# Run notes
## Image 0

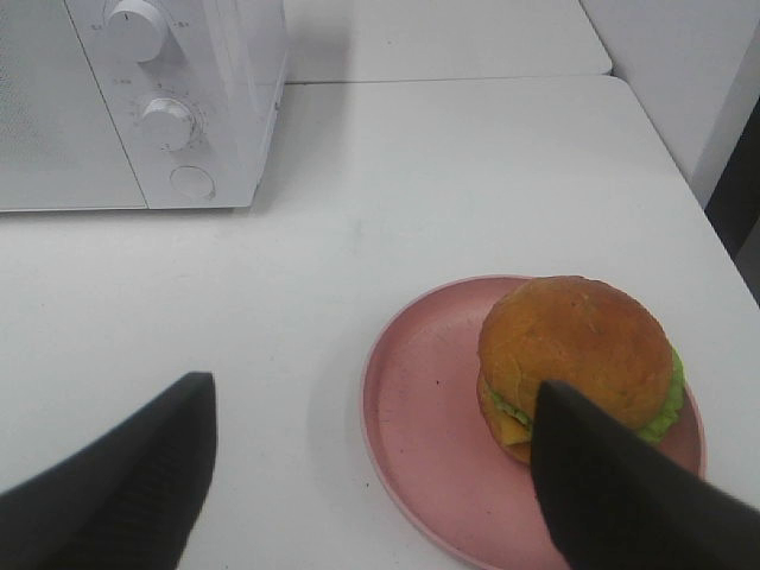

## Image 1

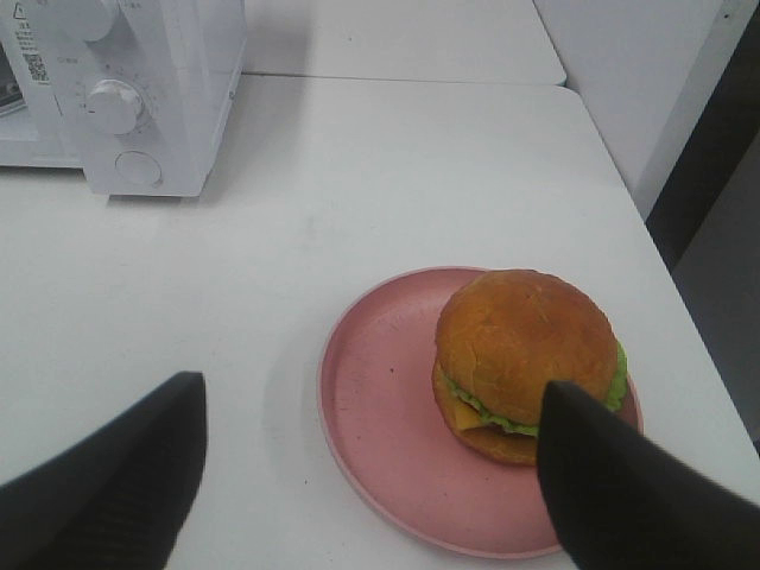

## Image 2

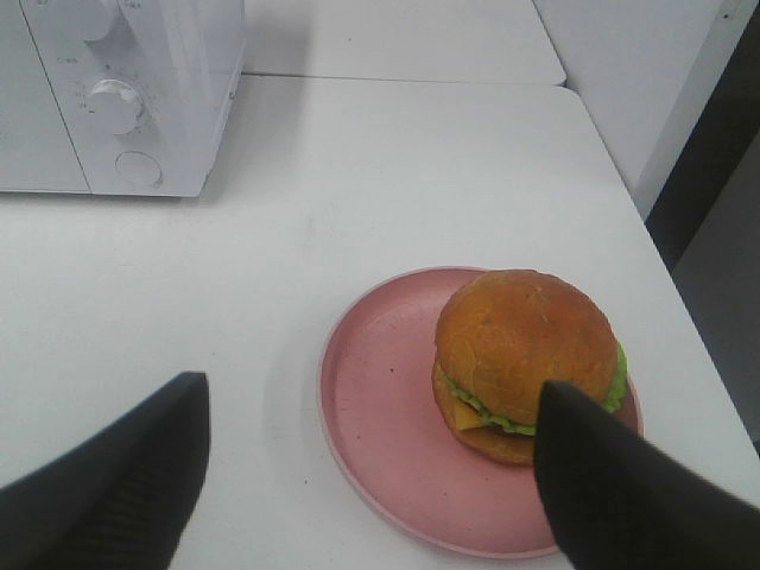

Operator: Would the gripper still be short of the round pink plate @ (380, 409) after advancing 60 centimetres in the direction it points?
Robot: No.
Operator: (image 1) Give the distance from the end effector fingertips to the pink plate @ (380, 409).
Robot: Approx. 27.3 centimetres.
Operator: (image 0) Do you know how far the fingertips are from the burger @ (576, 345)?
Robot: Approx. 19.5 centimetres.
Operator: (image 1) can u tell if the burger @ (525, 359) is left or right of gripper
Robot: Right.
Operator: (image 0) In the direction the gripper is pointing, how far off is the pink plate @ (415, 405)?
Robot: Approx. 23.2 centimetres.
